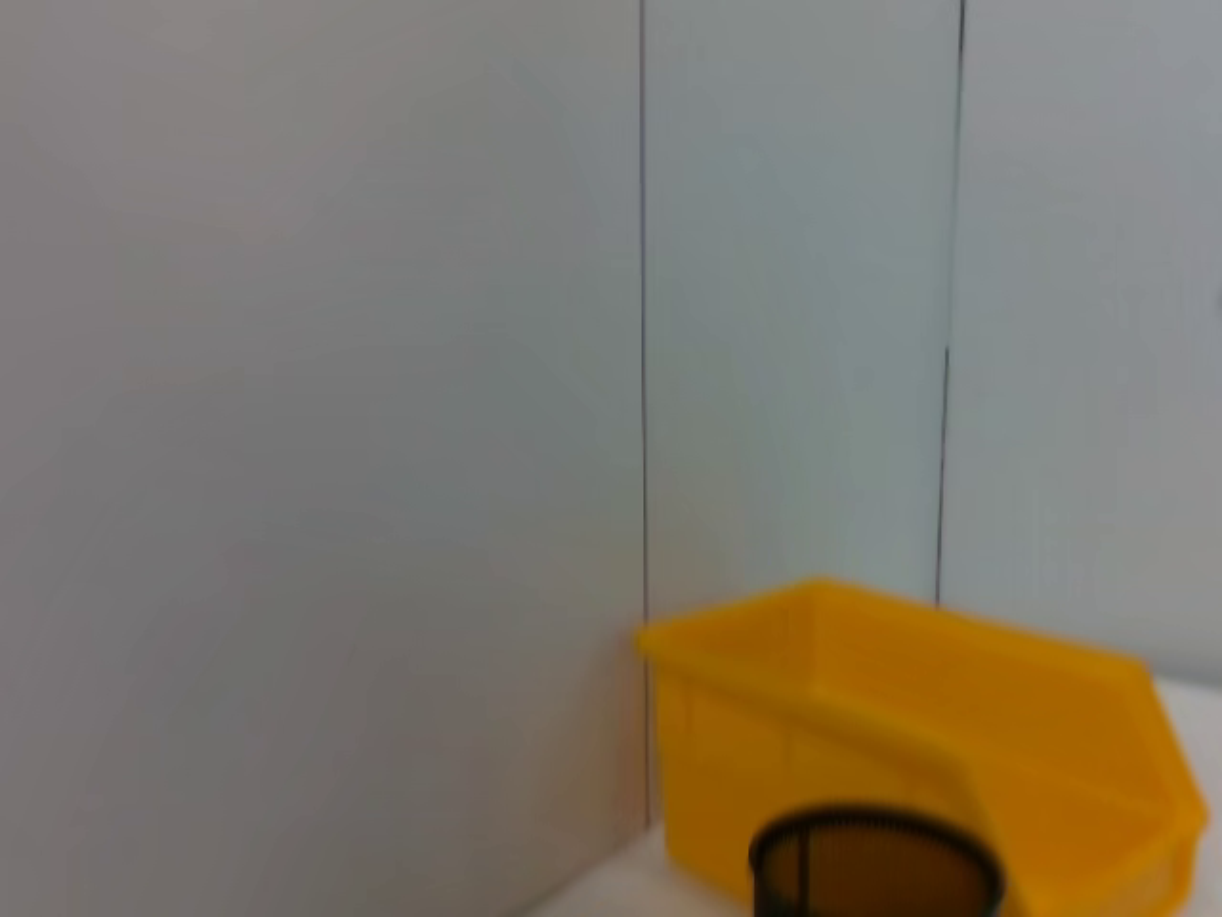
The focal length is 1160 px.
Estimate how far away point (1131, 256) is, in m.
0.82
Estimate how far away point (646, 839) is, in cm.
61.6
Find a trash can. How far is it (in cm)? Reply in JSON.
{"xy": [917, 734], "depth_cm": 45.6}
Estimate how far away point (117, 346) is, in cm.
36.3
